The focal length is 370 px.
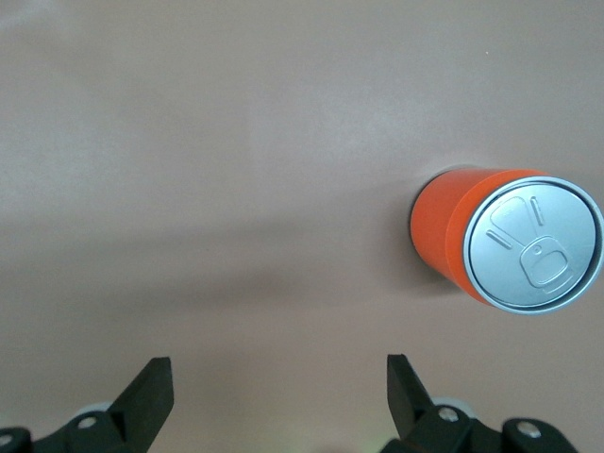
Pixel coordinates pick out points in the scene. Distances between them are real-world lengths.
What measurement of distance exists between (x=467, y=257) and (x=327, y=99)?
0.332 metres

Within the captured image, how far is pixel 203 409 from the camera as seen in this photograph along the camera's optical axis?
27.21 inches

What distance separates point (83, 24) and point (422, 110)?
56.4cm

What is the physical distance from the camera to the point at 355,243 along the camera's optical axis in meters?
0.633

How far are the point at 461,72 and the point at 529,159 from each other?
7.23 inches

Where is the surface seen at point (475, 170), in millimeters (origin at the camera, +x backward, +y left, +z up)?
(-527, -247, 84)

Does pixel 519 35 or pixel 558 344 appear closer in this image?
pixel 519 35

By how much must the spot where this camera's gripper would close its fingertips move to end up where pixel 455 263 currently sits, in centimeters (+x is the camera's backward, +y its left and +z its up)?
(-29.0, -19.9, 1.5)

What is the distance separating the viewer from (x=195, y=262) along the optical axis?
643 millimetres

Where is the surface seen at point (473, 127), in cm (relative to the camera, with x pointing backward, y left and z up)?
(-59.7, -27.8, 16.5)

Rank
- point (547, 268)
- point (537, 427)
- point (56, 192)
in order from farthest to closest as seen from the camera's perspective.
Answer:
point (56, 192), point (547, 268), point (537, 427)

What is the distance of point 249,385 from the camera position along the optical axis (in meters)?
0.681

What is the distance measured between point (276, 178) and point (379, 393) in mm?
439

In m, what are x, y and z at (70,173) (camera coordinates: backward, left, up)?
(-0.620, 0.401, 0.094)

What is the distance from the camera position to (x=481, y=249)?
42.7 cm

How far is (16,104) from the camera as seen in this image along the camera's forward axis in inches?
23.72

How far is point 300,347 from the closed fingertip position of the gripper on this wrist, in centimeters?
52.8

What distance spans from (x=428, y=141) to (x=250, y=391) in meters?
0.551

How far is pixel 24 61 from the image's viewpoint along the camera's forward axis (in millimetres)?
591

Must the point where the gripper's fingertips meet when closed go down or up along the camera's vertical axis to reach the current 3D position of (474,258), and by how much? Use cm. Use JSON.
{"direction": "up", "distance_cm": 2.4}

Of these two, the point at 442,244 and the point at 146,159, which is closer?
the point at 442,244

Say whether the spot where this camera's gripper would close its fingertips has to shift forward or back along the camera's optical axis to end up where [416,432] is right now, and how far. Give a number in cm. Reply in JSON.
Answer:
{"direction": "back", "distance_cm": 6.6}

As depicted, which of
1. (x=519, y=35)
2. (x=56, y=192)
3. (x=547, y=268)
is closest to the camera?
(x=547, y=268)

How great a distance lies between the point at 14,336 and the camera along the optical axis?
671mm

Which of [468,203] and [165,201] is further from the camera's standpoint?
[165,201]

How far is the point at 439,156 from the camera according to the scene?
0.606m

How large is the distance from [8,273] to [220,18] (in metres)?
0.580
